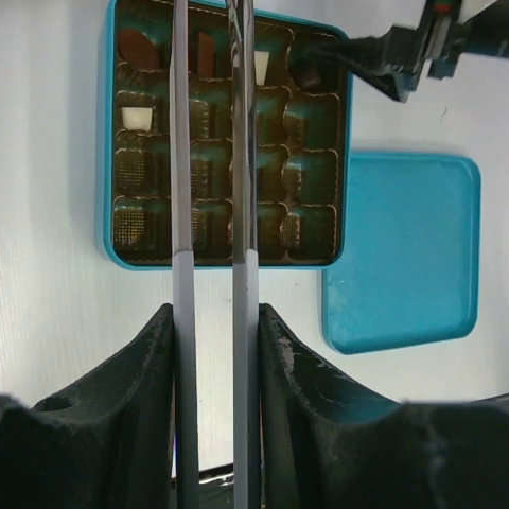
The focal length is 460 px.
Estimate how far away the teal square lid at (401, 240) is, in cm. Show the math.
Real size ≈ 18.9 cm
Endpoints: (399, 347), (403, 153)
Apparent size = √((403 − 399)² + (347 − 153)²) = 194 px
Depth = focal length × real size / apparent size = 460 × 18.9 / 194 = 44.8 cm
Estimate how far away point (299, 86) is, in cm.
35.2
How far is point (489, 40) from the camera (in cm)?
23.9
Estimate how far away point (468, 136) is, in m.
0.47
